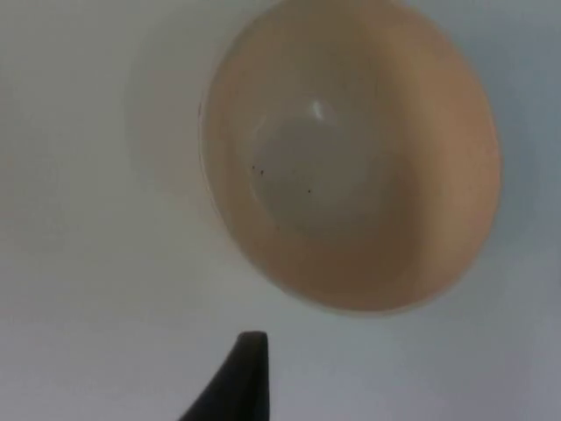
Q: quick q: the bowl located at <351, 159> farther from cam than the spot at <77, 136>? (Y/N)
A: Y
